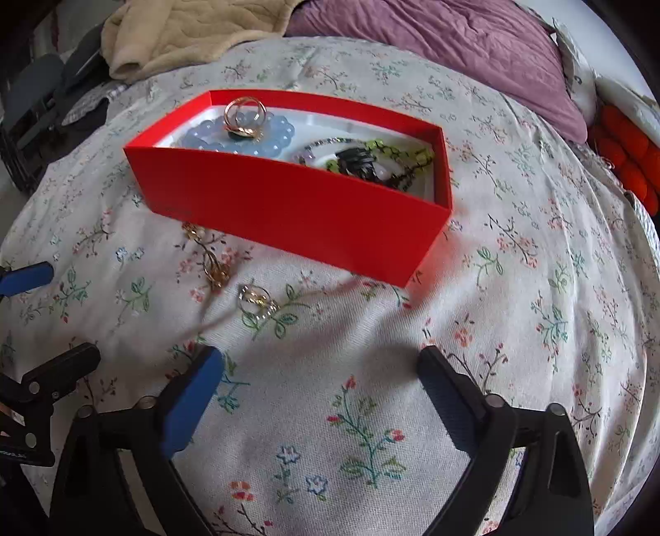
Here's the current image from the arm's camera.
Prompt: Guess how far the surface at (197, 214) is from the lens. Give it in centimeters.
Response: 13.6 cm.

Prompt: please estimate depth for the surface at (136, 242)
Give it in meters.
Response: 0.137 m.

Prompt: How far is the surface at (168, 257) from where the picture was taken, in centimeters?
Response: 13.4 cm.

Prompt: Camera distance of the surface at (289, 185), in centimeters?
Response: 9.8 cm.

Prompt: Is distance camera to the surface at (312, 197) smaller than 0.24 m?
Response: Yep.

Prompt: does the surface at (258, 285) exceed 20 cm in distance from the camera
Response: Nope.

